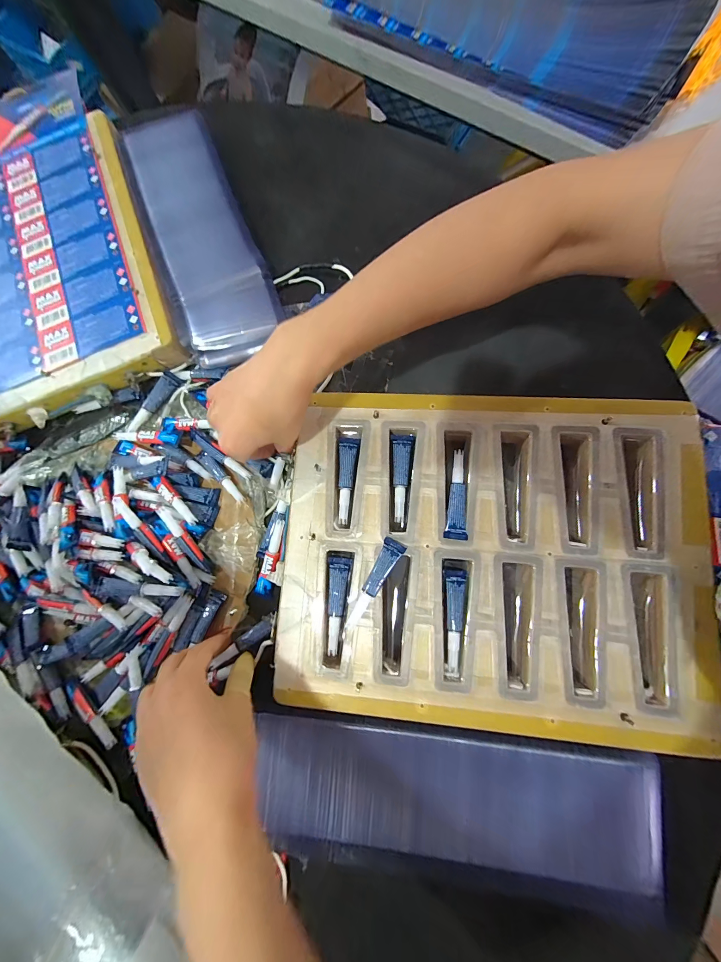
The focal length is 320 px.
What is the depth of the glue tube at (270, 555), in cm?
30.8
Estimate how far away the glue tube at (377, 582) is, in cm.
26.7
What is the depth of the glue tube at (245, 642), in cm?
30.2
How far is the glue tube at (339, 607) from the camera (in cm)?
27.6
